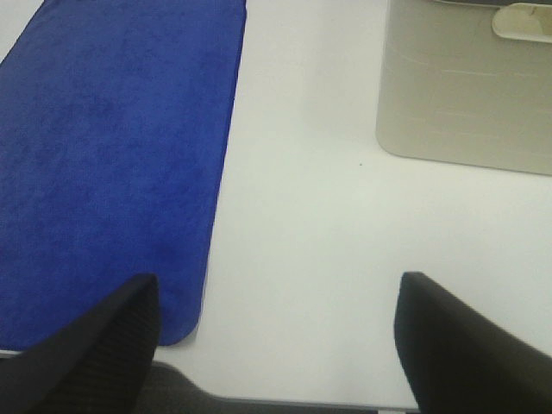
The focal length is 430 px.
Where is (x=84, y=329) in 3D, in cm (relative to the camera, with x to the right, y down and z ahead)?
(-3.8, 2.7, 8.6)

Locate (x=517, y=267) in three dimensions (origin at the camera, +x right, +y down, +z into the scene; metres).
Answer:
(0.227, 0.071, 0.410)

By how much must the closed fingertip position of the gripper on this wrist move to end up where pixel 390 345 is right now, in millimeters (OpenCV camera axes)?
(97, 100, 250)

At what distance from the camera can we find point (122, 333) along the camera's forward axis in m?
0.094

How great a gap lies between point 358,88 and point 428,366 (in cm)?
49.8

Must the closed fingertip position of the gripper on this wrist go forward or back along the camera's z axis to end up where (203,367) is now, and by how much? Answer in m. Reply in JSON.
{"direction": "forward", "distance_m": 0.243}

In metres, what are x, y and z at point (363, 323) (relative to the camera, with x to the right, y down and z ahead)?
(0.077, 0.116, 0.383)

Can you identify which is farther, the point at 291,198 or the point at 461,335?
the point at 291,198

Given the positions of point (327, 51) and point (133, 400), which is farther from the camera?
point (327, 51)

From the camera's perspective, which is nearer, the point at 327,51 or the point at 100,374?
the point at 100,374

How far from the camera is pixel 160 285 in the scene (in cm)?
40.7

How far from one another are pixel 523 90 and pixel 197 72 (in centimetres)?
38.7

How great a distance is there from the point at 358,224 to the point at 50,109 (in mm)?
407

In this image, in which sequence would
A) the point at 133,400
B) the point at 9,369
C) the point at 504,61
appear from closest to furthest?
1. the point at 9,369
2. the point at 133,400
3. the point at 504,61

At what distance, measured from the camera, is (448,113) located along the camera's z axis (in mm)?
421

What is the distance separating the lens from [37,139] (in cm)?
51.8

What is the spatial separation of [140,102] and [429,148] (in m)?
0.355

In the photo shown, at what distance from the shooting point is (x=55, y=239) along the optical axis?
0.438m

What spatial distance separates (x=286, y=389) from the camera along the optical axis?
13.87 inches

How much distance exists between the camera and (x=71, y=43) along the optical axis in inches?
24.61

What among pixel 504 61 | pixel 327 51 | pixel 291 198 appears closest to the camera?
pixel 504 61

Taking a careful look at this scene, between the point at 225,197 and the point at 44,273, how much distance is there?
188 mm

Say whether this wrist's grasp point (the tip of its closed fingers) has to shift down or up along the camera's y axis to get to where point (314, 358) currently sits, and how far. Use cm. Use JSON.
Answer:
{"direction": "down", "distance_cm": 10.9}

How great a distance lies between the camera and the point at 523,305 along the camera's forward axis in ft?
1.273

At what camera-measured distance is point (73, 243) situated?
435mm

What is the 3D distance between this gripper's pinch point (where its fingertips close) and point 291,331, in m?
0.275

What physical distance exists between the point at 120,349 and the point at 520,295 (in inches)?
15.67
